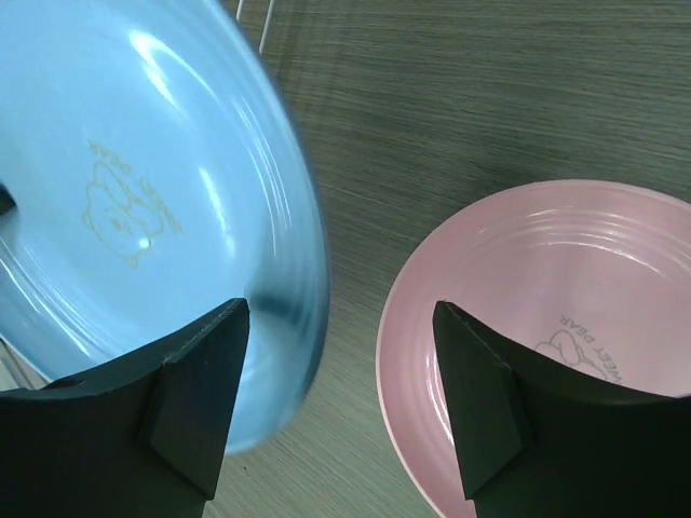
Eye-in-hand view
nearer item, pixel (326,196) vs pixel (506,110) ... Pixel (506,110).
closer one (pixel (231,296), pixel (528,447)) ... Pixel (528,447).
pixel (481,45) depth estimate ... 26.6 centimeters.
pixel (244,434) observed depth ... 15.1 centimeters.
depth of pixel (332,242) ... 32.1 centimeters.
